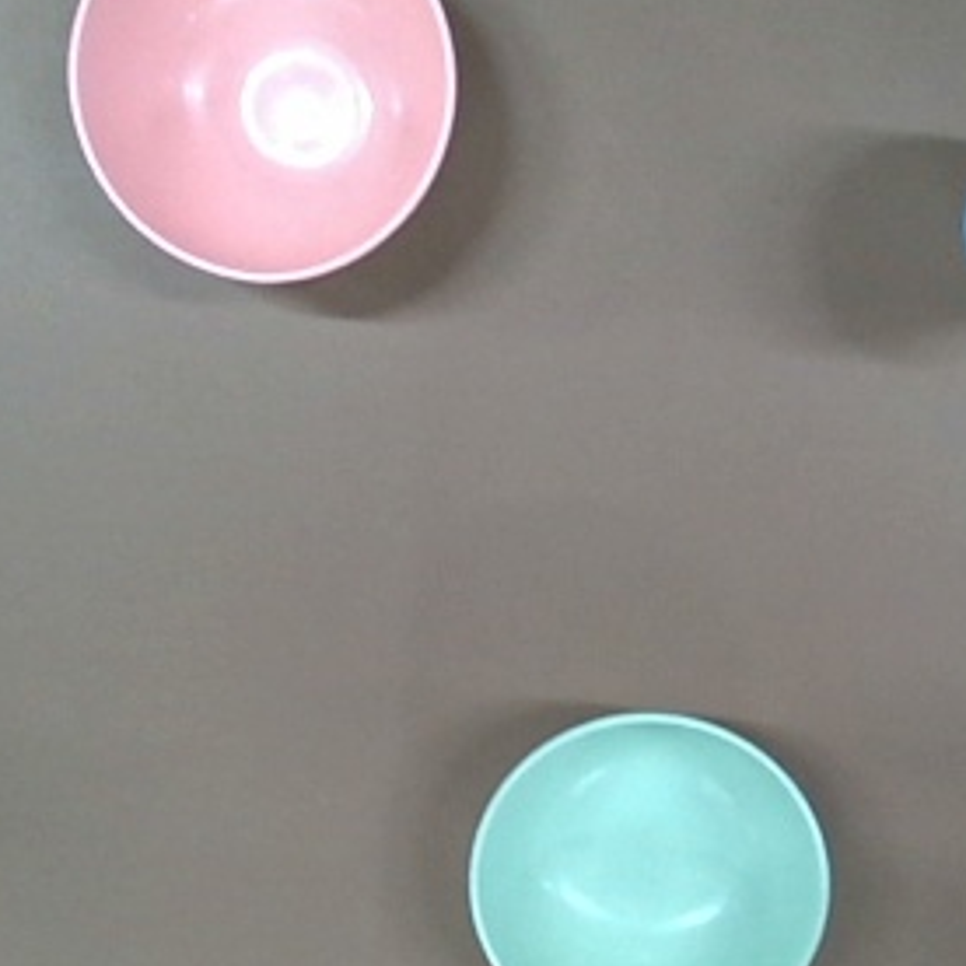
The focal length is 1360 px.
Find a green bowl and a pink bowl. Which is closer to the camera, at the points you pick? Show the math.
Green bowl: pixel (649, 883), depth ≈ 55.9 cm
Pink bowl: pixel (260, 36), depth ≈ 50.5 cm
Compare the depths: 50.5 < 55.9
Closer: pink bowl
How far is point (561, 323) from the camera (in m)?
0.530
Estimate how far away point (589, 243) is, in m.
0.525
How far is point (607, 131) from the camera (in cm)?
51.8
